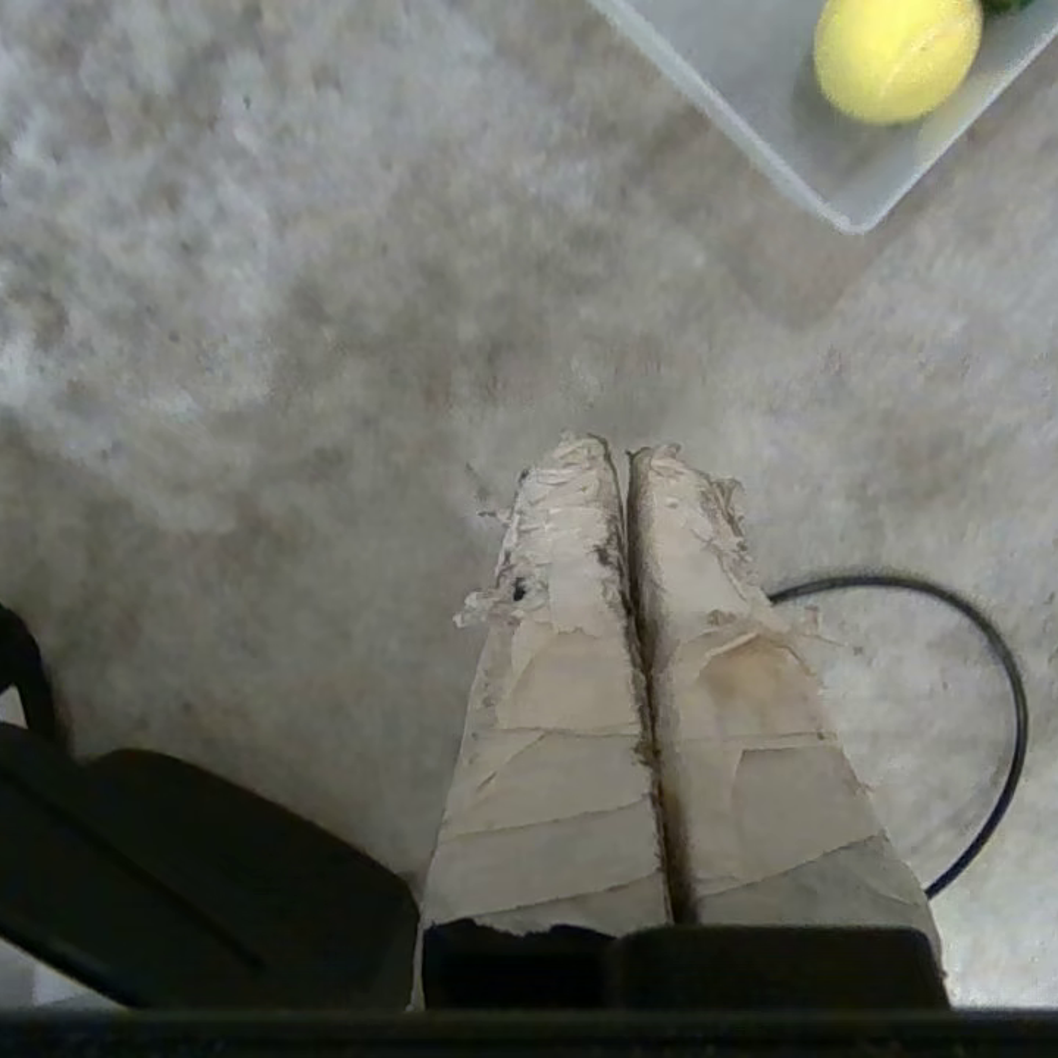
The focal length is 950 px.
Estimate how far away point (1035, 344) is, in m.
0.46
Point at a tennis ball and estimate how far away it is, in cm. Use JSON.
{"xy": [895, 56], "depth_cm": 38.0}
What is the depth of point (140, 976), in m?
0.30
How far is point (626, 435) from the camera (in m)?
0.48
